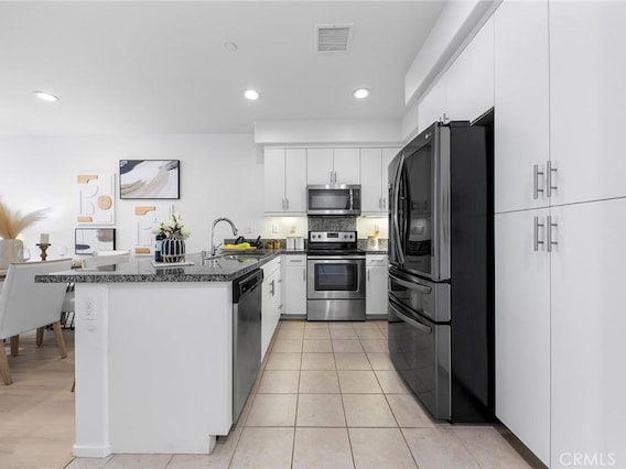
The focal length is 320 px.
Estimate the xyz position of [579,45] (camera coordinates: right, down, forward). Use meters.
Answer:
(0.99, -0.71, 1.20)

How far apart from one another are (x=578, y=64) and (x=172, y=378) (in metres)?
2.19

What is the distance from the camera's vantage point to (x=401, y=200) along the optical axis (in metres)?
2.30

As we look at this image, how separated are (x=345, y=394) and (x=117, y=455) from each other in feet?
4.44

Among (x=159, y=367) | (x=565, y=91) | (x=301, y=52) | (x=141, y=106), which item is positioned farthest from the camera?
(x=141, y=106)

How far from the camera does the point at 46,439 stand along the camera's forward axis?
169 cm

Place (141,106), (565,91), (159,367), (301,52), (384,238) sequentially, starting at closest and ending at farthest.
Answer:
1. (565,91)
2. (159,367)
3. (301,52)
4. (141,106)
5. (384,238)

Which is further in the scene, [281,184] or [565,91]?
[281,184]

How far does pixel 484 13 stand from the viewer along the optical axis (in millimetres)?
1817

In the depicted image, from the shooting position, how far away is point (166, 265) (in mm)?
1900

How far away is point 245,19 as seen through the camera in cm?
227

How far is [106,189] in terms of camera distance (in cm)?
483

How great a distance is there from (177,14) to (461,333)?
2794 mm

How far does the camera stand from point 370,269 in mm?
4203

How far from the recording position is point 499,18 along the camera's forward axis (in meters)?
1.70

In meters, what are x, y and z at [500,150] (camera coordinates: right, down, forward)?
(1.00, -0.45, 1.70)

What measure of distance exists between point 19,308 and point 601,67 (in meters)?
3.73

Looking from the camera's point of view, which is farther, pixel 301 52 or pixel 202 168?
pixel 202 168

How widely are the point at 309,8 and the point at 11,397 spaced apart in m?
3.36

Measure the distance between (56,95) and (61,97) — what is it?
0.18 ft

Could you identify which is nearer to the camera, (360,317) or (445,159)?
(445,159)

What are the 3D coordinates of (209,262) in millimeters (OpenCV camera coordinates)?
(-702, 191, 2142)

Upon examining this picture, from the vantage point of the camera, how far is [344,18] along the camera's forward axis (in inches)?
89.8
